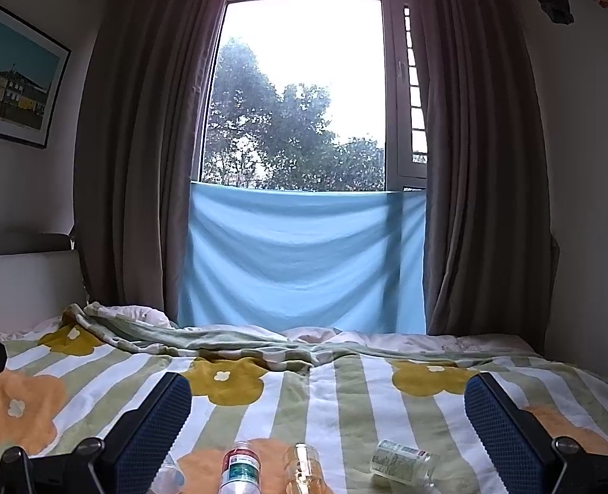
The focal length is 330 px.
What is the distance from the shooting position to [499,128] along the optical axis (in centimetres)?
112.9

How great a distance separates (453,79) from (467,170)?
1.378 ft

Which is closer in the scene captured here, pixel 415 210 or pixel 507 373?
pixel 507 373

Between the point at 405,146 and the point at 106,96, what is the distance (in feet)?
4.62

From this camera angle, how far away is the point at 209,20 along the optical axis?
1.21 m

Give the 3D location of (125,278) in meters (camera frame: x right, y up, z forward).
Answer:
(-0.736, -0.113, 1.192)

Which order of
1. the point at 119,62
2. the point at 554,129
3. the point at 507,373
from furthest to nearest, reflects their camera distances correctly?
the point at 119,62 → the point at 554,129 → the point at 507,373

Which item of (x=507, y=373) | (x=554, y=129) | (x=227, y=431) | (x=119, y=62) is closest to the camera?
(x=227, y=431)

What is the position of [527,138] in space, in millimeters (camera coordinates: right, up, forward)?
(950, 505, 1111)

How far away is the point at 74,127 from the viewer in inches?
48.31

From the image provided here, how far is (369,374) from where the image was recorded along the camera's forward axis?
0.76 metres

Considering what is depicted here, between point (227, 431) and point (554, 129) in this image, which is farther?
point (554, 129)

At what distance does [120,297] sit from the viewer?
4.022 feet

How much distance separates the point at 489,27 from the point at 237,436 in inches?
71.96

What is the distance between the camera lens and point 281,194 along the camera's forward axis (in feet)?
4.58

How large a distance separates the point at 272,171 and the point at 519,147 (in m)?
1.09

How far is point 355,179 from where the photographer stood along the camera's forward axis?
1.42 meters

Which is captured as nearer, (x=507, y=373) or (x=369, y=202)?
(x=507, y=373)

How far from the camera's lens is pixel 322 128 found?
4.651 ft

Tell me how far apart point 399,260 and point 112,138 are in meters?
1.40

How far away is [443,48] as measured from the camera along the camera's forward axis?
1.15 m

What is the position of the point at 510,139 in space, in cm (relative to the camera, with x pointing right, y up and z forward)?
(86.0, 48.3, 112.7)

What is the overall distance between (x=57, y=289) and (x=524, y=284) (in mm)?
1921
